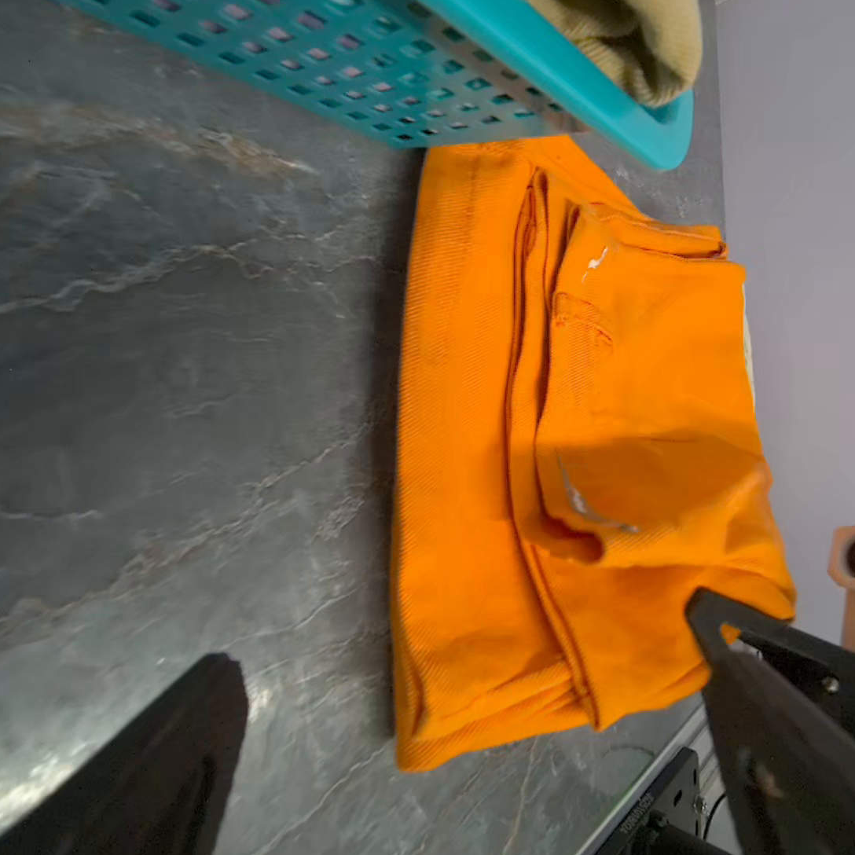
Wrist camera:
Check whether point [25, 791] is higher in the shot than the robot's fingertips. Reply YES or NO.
NO
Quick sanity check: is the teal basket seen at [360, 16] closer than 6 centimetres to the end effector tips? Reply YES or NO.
NO
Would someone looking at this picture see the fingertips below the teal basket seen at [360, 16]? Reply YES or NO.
YES
